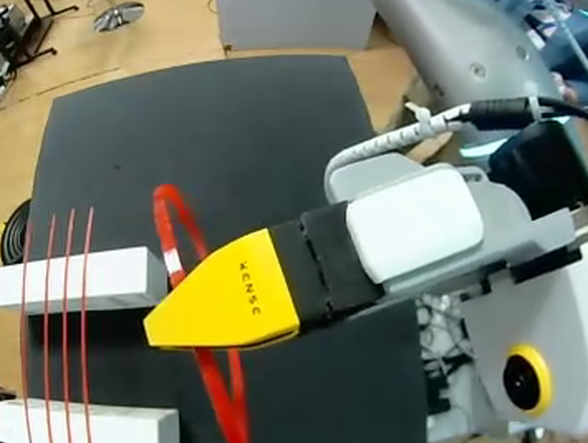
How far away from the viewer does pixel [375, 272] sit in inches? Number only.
3.1
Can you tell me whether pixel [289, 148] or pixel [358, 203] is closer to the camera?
pixel [358, 203]
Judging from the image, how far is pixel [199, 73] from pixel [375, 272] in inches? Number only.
29.4
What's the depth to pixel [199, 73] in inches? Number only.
27.8
